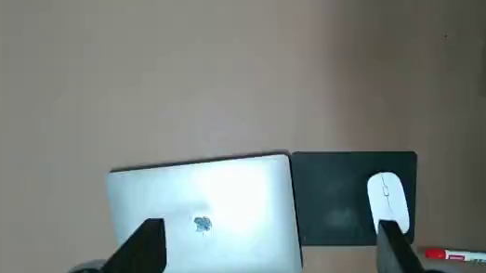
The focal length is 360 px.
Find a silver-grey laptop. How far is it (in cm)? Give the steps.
Position in the image: (227, 210)
Opposite edges: (116, 233), (294, 214)
Span in pixels = sqrt((294 - 116)**2 + (233 - 214)**2) = 179 px
Actual span ~ 30.3 cm
Depth = focal length * actual span / span in pixels = 360 * 30.3 / 179 = 60.9 cm
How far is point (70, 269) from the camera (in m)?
0.619
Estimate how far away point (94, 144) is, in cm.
59.2
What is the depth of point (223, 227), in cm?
60.0
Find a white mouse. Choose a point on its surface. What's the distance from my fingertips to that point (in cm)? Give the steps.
Where the fingertips would meet: at (274, 225), depth ~ 15.6 cm
White mouse: at (386, 188), depth ~ 57.5 cm
Forward = object depth - fingertip depth = 57.5 - 15.6 = 41.9 cm
Right of the fingertips ~ 15.6 cm
Down from the fingertips ~ 7.8 cm
Distance = sqrt(forward**2 + right**2 + down**2) = sqrt(41.9**2 + 15.6**2 + 7.8**2) = 45.4 cm
